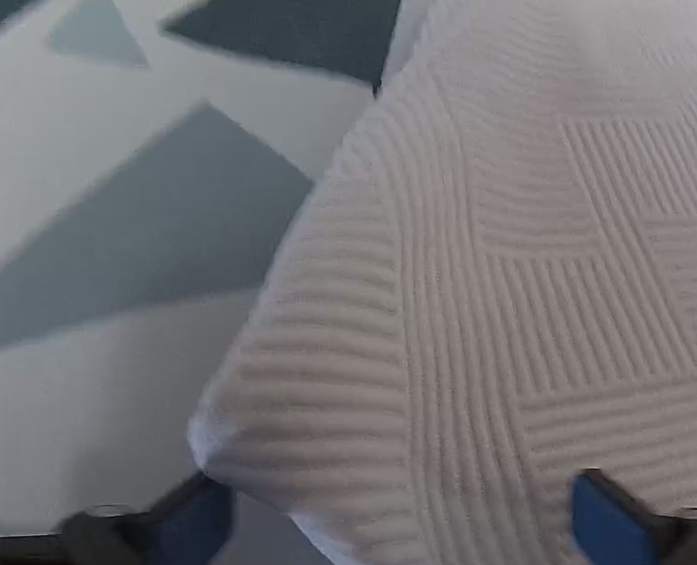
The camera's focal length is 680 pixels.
depth of pixel <333, 14> (mm): 297
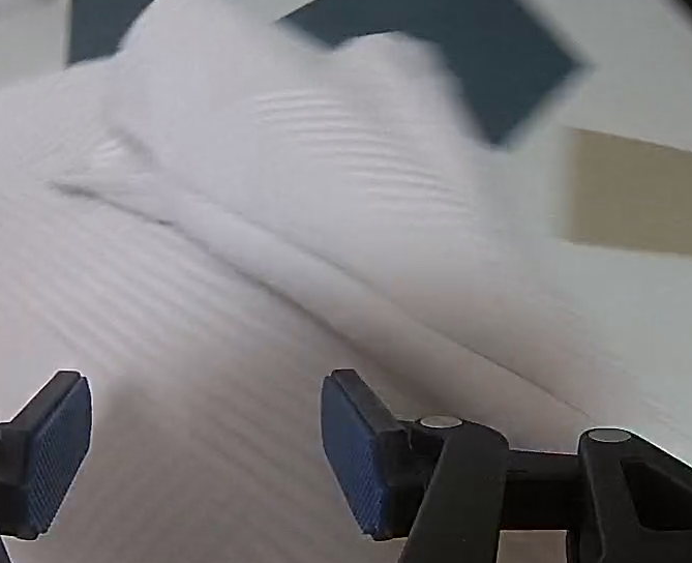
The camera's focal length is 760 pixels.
depth of pixel <316, 4> (mm): 326
